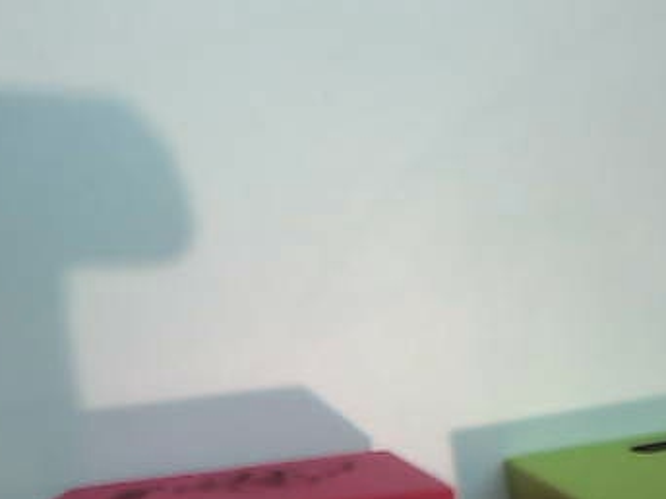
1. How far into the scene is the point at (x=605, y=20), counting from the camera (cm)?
15.8cm, roughly.
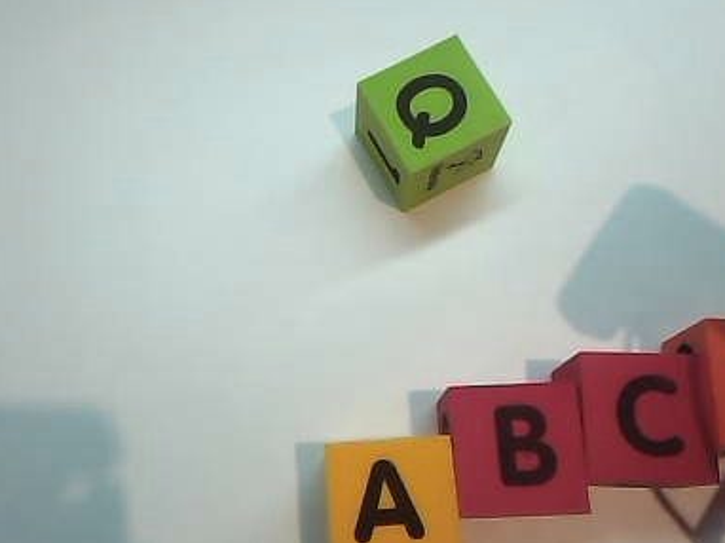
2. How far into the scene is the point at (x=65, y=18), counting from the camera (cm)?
44.7cm, roughly.
